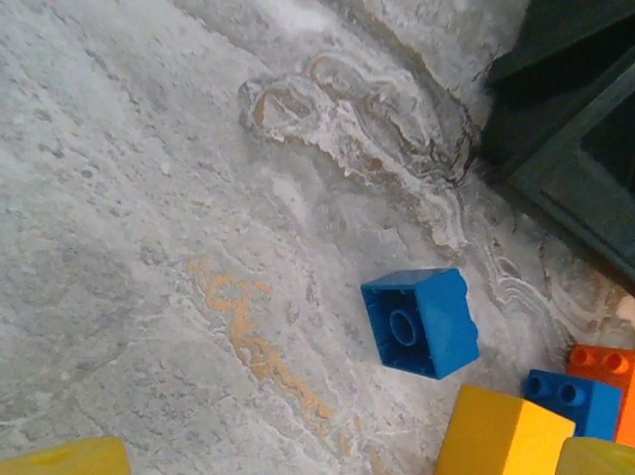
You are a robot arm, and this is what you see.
Operator: right or left: gripper position relative to the yellow lego @ <503, 452> in the photo?
Robot: Left
Operator: left or right: which way should the lone blue lego @ <421, 321> move to be centred horizontally in the shot?
Robot: Left
Operator: The yellow lego @ <503, 452> doesn't move. Which direction in the frame, up or down, does the lone blue lego @ <421, 321> have to travel to reach it?
Robot: Down
